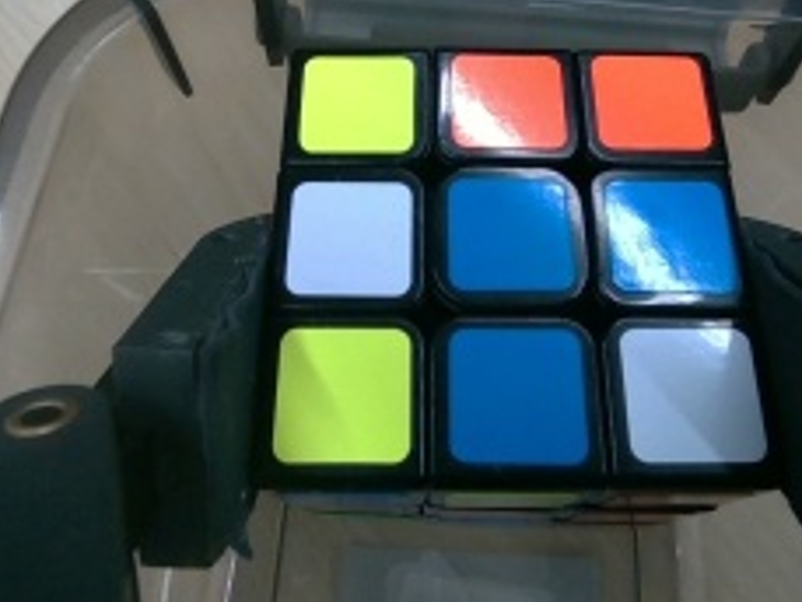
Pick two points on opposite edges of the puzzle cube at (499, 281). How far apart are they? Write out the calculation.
Physical span ≈ 5.5 cm
Edge pixels: (274, 281), (744, 281)
Apparent span = 744 − 274 = 470 px
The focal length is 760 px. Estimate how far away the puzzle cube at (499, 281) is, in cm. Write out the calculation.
Distance from the camera = focal length × physical span / apparent span = 760 × 5.5 / 470 = 8.9 cm
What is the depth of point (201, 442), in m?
0.07
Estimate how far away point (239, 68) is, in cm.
14.4
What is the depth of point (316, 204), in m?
0.09
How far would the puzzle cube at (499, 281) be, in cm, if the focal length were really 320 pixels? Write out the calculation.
Distance from the camera = focal length × physical span / apparent span = 320 × 5.5 / 470 = 3.7 cm
